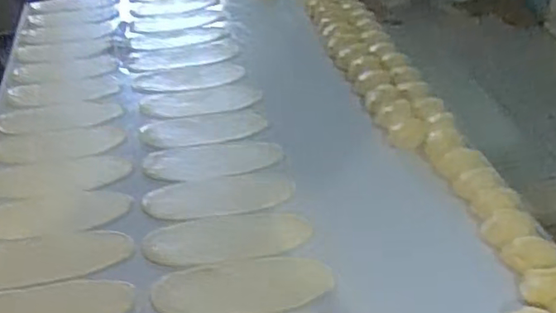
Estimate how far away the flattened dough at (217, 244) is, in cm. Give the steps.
Edge pixels: (143, 252), (309, 227)
Actual size ≈ 23.2 cm
Size in the image = √((309 − 143)² + (252 − 227)²) = 168 px
Focal length ≈ 550 px
Distance from the camera = focal length × actual size / size in the image = 550 × 23.2 / 168 = 76.0 cm
